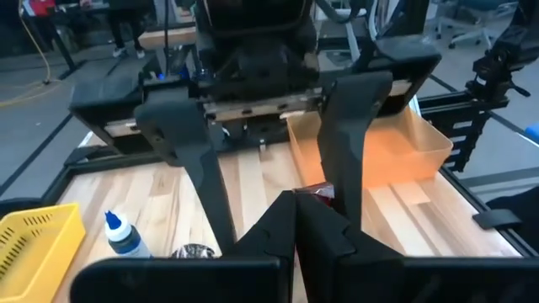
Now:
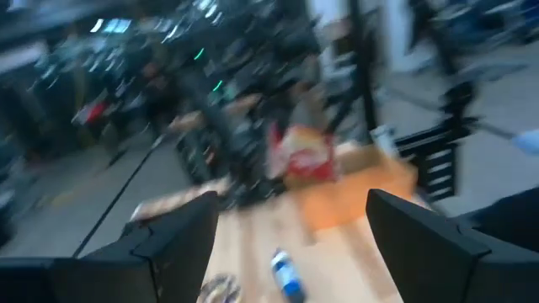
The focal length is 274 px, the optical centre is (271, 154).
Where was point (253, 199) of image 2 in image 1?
[239, 145]
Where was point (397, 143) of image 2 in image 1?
[419, 104]
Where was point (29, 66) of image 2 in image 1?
out of view
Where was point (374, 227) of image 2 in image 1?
on the gripper
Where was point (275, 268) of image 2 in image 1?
hidden
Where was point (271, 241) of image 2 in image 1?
[260, 202]
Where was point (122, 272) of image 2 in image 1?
on the gripper
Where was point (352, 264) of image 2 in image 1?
hidden
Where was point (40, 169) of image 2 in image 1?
out of view
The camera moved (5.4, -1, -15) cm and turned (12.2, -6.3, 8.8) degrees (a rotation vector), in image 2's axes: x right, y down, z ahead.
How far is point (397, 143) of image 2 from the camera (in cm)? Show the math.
Same point in image 1: (419, 104)
Lens distortion: small
Corrected for the turn = (419, 104) rotated by (-12.2, 6.3, -8.8) degrees = (450, 136)
Parallax in x = 450 - 397 = 53 px
Pixels from centre = 450 - 271 = 179 px
Depth = (focal length * move right - pixels from centre * move ahead) / parallax = (274 * 5.4 - 179 * (-15)) / 53 = (1479.6 - (-2685)) / 53 = 4164.6 / 53 = 78.6 cm
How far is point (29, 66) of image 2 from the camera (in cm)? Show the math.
Same point in image 1: out of view, so can't triangulate
Depth: about 402.7 cm
